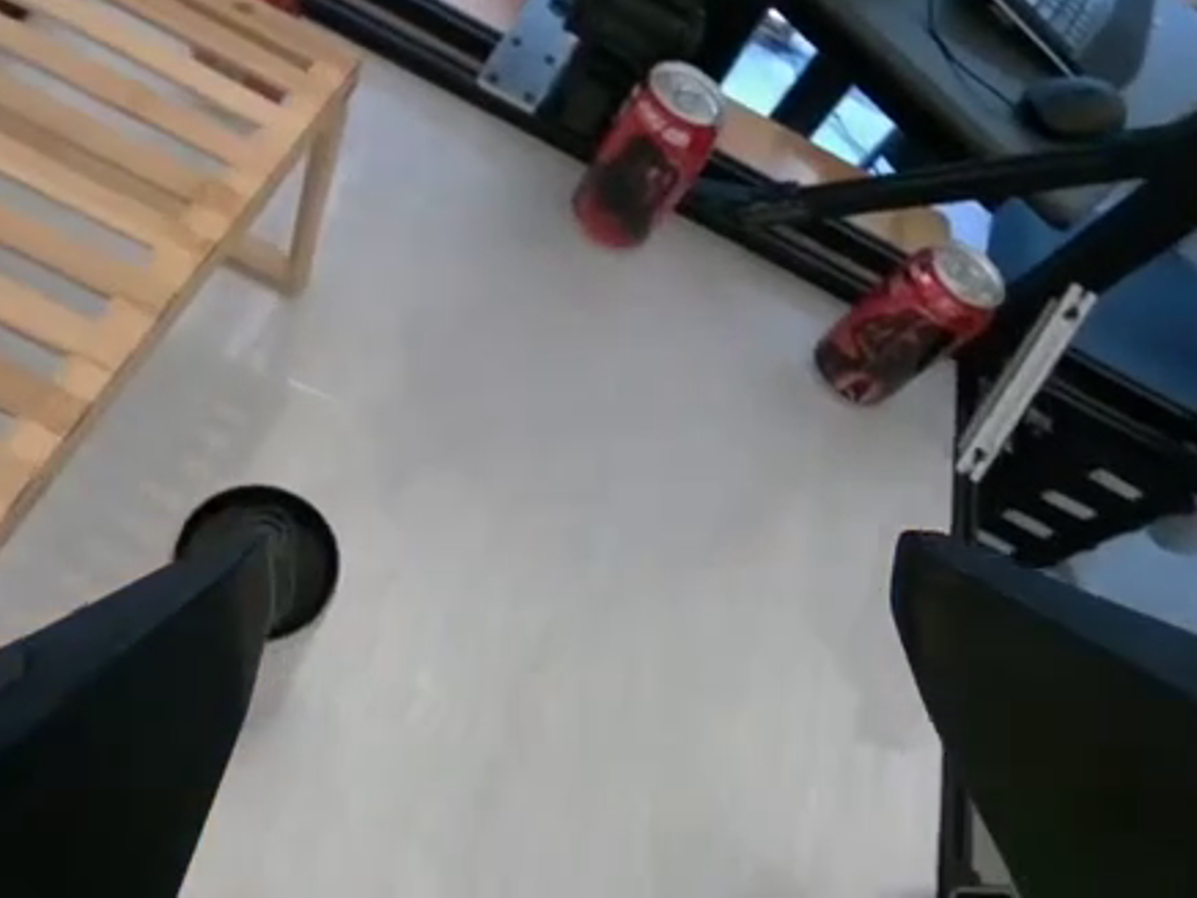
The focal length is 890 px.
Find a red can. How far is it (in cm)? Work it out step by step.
Location: (657, 146)
Endpoints: (599, 243), (701, 73)
Span in the image = sqrt((701 - 599)^2 + (243 - 73)^2) = 198 px
True span ≈ 13.0 cm
Depth = focal length * true span / span in the image = 890 * 13.0 / 198 = 58.4 cm
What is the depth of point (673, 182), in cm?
58.7
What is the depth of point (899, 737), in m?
0.521
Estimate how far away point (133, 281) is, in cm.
31.1
